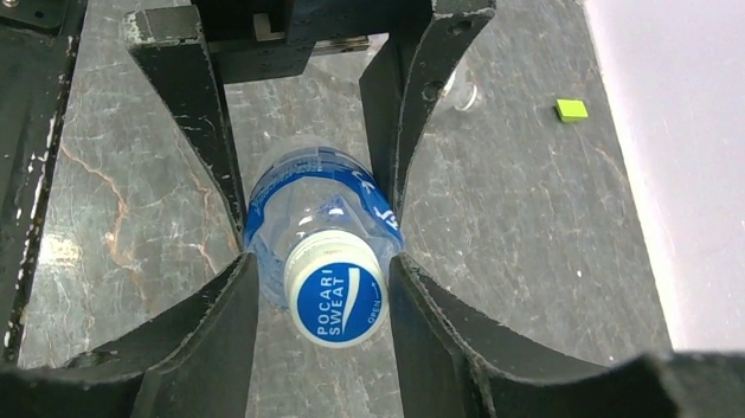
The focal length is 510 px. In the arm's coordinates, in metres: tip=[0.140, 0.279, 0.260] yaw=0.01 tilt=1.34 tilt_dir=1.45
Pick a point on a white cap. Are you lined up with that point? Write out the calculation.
White cap: pixel (335, 288)
Going straight down, the gripper lands at: (322, 261)
Gap right in the image ~ 0.003 m
Gap up in the image ~ -0.009 m
Image right, in the arm's axes = (cos(yaw), sin(yaw)) = (cos(0.01), sin(0.01)) = (1.000, 0.010)
Image up, in the arm's axes = (-sin(yaw), cos(yaw)) = (-0.010, 1.000)
Move = gap right * image right + gap up * image up = 0.003 * (1.000, 0.010) + (-0.009) * (-0.010, 1.000) = (0.003, -0.009) m
Goal = tip + move = (0.140, 0.279) + (0.003, -0.009) = (0.143, 0.270) m
Length of the move = sqrt(0.003**2 + (-0.009)**2) = 0.009 m
Lined up (within 0.02 m)? 0.009 < 0.02, so yes
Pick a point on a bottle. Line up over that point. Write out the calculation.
Bottle: pixel (325, 240)
Going straight down, the gripper lands at: (322, 261)
Gap right in the image ~ 0.001 m
Gap up in the image ~ 0.006 m
Image right, in the arm's axes = (cos(yaw), sin(yaw)) = (cos(0.01), sin(0.01)) = (1.000, 0.010)
Image up, in the arm's axes = (-sin(yaw), cos(yaw)) = (-0.010, 1.000)
Move = gap right * image right + gap up * image up = 0.001 * (1.000, 0.010) + 0.006 * (-0.010, 1.000) = (0.001, 0.006) m
Goal = tip + move = (0.140, 0.279) + (0.001, 0.006) = (0.141, 0.285) m
Length of the move = sqrt(0.001**2 + 0.006**2) = 0.006 m
Lined up to begin with (within 0.02 m)? 0.006 < 0.02, so yes
